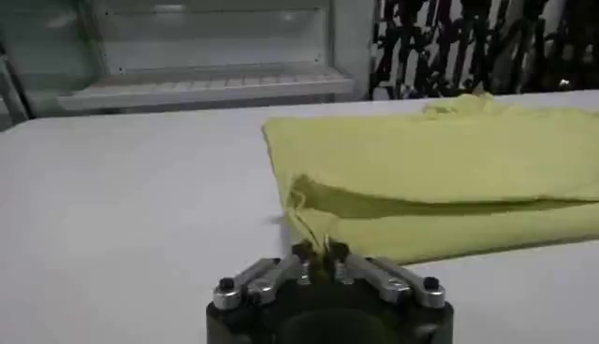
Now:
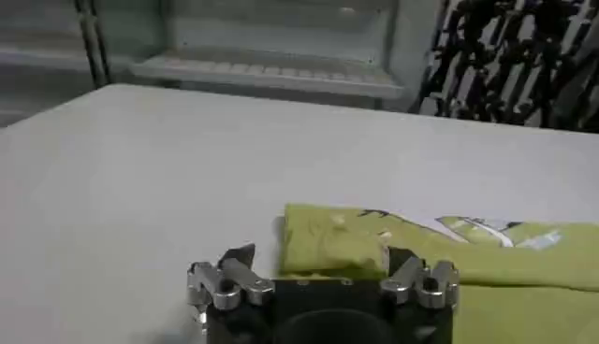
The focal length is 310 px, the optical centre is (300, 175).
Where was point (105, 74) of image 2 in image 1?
[27, 113]
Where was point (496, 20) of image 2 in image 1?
[427, 3]
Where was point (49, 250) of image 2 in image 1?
out of view
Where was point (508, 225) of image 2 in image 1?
moved
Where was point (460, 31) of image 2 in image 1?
[396, 18]
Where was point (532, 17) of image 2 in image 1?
out of view
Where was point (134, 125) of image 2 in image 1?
[59, 161]
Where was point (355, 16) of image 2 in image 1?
[292, 18]
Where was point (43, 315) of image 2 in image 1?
out of view
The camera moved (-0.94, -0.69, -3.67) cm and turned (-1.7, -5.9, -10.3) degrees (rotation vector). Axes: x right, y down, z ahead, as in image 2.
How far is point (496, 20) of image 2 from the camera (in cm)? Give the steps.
In image 1: (427, 3)
Lens distortion: small
Without the rotation = (427, 3) rotated by (1.7, 5.9, 10.3) degrees = (501, 11)
Disparity in y = 11 - 20 = -9 px, too small to triangulate
Depth: about 98.3 cm
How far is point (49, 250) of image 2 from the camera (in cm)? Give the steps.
In image 1: out of view, so can't triangulate
Depth: about 22.9 cm
